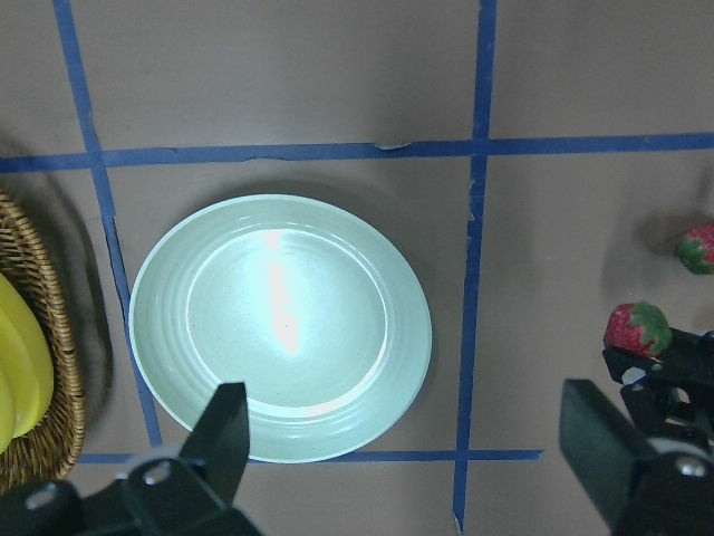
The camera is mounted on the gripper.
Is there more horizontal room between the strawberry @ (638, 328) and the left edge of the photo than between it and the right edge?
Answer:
yes
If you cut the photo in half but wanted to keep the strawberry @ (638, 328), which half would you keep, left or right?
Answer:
right
